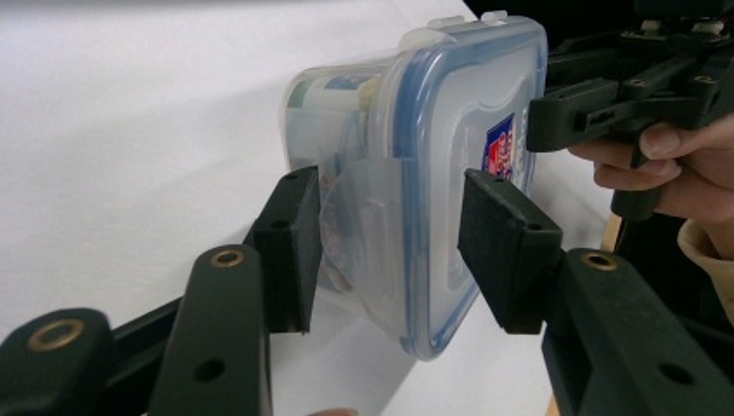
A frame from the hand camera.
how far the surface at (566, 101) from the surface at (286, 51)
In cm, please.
15.3 cm
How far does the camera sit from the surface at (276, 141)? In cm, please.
18.3 cm
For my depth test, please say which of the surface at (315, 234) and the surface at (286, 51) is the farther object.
the surface at (286, 51)
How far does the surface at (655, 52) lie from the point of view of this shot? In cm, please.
19.1 cm
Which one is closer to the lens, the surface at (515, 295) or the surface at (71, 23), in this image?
the surface at (515, 295)
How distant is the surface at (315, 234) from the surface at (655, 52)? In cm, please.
20.2 cm
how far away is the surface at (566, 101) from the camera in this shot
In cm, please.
15.1 cm
